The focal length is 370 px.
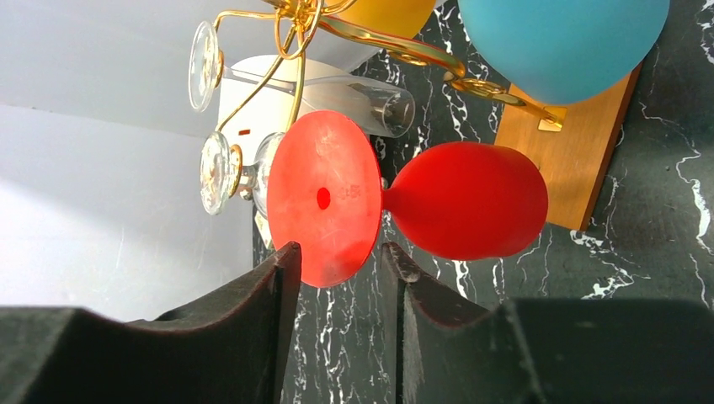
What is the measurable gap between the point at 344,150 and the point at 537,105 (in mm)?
326

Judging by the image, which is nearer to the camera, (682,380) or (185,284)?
(682,380)

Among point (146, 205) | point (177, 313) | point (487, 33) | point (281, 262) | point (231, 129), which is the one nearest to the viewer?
point (177, 313)

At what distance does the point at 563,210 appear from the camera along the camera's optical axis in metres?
0.369

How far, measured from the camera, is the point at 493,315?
38 mm

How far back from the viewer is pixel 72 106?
827 millimetres

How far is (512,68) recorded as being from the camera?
0.203 meters

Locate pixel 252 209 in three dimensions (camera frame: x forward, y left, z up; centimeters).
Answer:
(108.9, 31.5, -1.0)

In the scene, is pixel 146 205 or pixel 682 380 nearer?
pixel 682 380

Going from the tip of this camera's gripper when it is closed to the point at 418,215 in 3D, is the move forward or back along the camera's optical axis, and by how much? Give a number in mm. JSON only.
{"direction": "forward", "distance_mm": 44}

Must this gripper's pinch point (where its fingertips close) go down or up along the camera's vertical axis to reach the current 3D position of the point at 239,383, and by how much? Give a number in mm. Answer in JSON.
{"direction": "down", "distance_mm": 16}

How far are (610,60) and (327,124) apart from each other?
152 millimetres

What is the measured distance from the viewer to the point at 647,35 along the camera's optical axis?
0.183m

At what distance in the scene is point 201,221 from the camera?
3.296ft

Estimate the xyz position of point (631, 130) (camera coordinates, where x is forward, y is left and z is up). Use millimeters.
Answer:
(343, -261, 71)

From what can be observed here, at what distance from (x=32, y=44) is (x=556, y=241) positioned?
0.867 m

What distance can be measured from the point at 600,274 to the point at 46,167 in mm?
1066

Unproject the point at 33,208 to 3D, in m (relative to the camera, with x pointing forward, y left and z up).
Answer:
(0.796, 0.716, -0.006)

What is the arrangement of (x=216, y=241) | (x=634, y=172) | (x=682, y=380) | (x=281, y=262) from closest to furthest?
(x=682, y=380) < (x=281, y=262) < (x=634, y=172) < (x=216, y=241)

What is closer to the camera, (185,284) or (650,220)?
(650,220)

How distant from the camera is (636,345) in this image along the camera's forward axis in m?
0.031

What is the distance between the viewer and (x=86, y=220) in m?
0.849

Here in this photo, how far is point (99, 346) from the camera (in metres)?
0.037

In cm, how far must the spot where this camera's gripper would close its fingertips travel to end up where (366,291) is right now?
50.2

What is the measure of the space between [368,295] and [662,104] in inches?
18.38

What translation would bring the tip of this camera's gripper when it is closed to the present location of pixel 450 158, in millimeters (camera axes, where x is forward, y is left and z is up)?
(54, -60, 44)

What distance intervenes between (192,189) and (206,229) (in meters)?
0.116
